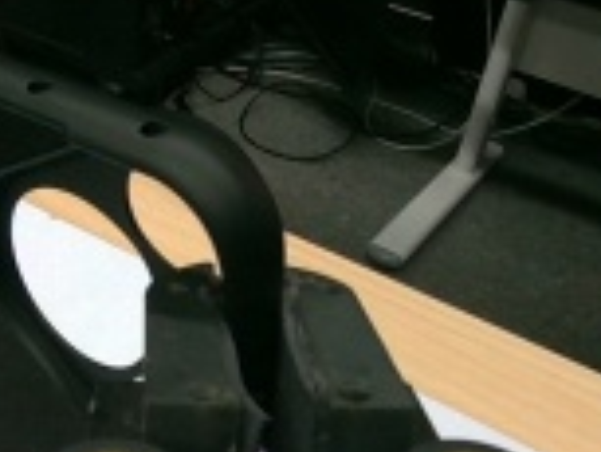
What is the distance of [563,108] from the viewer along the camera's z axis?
1.739 meters

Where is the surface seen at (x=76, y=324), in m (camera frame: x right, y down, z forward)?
(-0.107, 0.047, 0.395)

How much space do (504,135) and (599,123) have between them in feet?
0.627

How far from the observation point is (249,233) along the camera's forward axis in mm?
95

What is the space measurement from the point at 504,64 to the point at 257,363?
1587 millimetres

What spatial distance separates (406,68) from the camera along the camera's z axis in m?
2.040

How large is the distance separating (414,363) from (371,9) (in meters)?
1.583

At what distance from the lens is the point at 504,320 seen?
1470 millimetres

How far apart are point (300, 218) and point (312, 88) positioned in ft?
1.656

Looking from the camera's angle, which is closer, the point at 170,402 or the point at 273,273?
the point at 170,402

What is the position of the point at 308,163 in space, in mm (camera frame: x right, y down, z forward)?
(9, -126, 1772)

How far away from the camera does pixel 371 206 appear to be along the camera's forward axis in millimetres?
1686

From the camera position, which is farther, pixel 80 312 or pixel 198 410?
pixel 80 312

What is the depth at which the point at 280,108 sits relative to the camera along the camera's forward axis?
76.38 inches

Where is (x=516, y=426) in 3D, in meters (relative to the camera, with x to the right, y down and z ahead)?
(0.101, 0.096, 0.420)

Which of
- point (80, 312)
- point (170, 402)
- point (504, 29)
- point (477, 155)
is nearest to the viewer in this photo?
point (170, 402)

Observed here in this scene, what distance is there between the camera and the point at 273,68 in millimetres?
2059

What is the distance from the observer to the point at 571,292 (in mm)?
1557

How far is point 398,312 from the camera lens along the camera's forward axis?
0.473 m

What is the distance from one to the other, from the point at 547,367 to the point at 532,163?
4.903ft

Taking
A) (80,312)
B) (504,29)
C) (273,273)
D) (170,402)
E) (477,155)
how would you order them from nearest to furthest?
(170,402) → (273,273) → (80,312) → (504,29) → (477,155)
